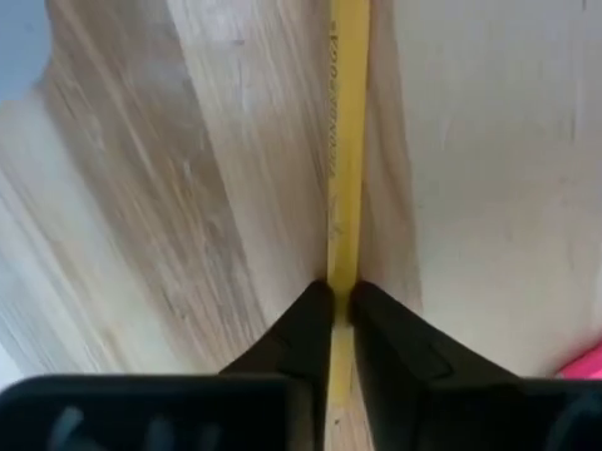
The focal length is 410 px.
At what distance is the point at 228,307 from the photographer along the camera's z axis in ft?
0.352

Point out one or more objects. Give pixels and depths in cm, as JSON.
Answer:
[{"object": "yellow pencil", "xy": [345, 149], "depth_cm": 8.5}]

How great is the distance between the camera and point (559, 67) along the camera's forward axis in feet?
0.251

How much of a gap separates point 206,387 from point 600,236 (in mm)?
95

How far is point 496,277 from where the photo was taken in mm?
97

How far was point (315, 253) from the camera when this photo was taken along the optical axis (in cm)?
9.8

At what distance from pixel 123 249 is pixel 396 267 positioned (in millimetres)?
68

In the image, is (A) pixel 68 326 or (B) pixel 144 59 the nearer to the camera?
(B) pixel 144 59

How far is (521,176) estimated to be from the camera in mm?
86

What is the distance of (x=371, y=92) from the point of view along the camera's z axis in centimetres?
8.1

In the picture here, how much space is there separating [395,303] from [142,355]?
76mm

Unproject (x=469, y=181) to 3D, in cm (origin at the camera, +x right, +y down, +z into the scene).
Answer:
(3.7, -1.0, 8.7)

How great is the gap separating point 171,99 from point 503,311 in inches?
3.67

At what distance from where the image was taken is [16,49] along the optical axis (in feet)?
0.272

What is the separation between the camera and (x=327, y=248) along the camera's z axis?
9.6cm

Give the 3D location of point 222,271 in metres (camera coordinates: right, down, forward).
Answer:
(-0.020, 0.012, 0.103)

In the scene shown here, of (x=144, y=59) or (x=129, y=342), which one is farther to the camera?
(x=129, y=342)
